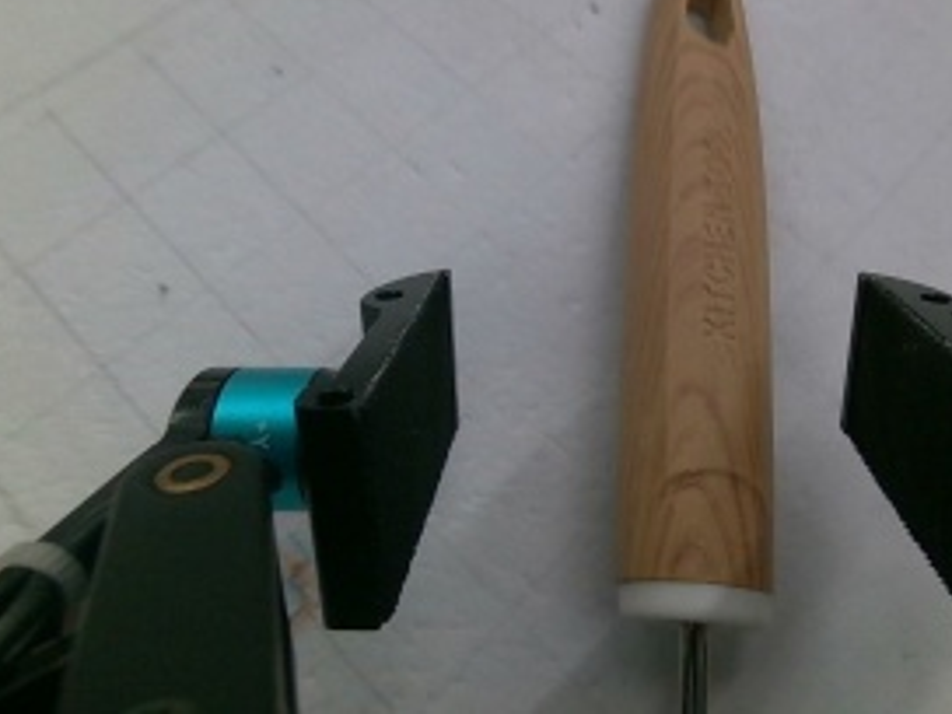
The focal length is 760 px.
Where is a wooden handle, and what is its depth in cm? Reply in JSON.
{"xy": [698, 369], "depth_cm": 10.5}
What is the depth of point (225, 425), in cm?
7.5
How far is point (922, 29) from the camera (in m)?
0.162
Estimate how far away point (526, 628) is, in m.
0.108
